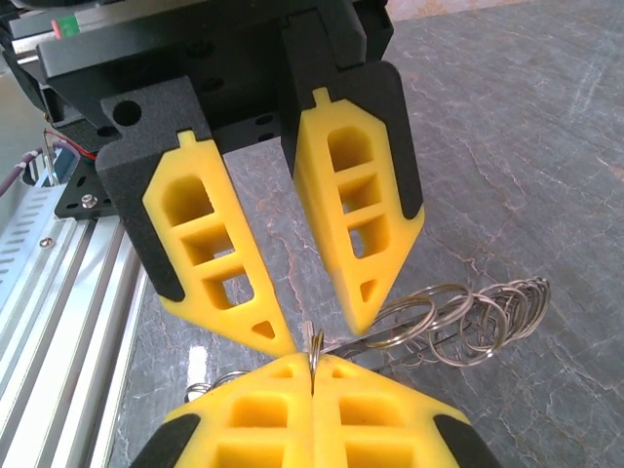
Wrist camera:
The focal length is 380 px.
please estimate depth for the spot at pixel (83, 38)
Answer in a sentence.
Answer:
It's roughly 8.1 cm from the lens.
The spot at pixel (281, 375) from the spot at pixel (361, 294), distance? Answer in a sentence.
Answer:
I get 3.2 cm.
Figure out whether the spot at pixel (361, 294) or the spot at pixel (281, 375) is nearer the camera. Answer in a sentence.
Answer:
I'd say the spot at pixel (281, 375).
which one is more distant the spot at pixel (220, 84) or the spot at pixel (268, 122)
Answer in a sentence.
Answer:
The spot at pixel (268, 122) is further.
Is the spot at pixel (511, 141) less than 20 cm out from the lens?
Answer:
no
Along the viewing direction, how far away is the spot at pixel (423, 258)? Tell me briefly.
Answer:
About 28.0 cm from the camera.
